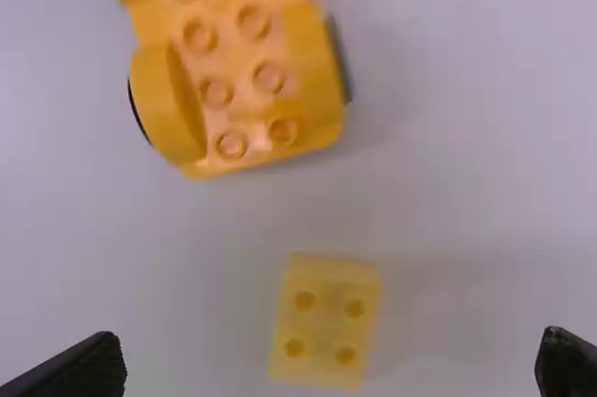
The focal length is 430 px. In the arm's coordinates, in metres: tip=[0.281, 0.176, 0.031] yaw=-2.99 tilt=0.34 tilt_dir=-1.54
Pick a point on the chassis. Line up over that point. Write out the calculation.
Chassis: pixel (225, 71)
Going straight down, the gripper lands at: (323, 285)
Offset right in the image ≈ -0.028 m
Offset up in the image ≈ 0.068 m
Image right, in the arm's axes = (cos(yaw), sin(yaw)) = (cos(-2.99), sin(-2.99)) = (-0.989, -0.151)
Image up, in the arm's axes = (-sin(yaw), cos(yaw)) = (0.151, -0.989)
Move = offset right × image right + offset up × image up = -0.028 × (-0.989, -0.151) + 0.068 × (0.151, -0.989) = (0.038, -0.063) m
Goal = tip + move = (0.281, 0.176) + (0.038, -0.063) = (0.319, 0.113) m
Distance to move = √(0.038² + (-0.063)²) = 0.074 m
Lined up already (within 0.02 m)? 0.074 ≥ 0.02, so no
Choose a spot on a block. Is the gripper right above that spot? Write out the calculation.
Block: pixel (323, 321)
Going straight down, the gripper lands at: (323, 285)
Offset right in the image ≈ 0.000 m
Offset up in the image ≈ -0.012 m
Image right, in the arm's axes = (cos(yaw), sin(yaw)) = (cos(-2.99), sin(-2.99)) = (-0.989, -0.151)
Image up, in the arm's axes = (-sin(yaw), cos(yaw)) = (0.151, -0.989)
Move = offset right × image right + offset up × image up = 0.000 × (-0.989, -0.151) + (-0.012) × (0.151, -0.989) = (-0.002, 0.012) m
Goal = tip + move = (0.281, 0.176) + (-0.002, 0.012) = (0.279, 0.188) m
Distance to move = √((-0.002)² + 0.012²) = 0.012 m
Lined up (within 0.02 m)? 0.012 < 0.02, so yes
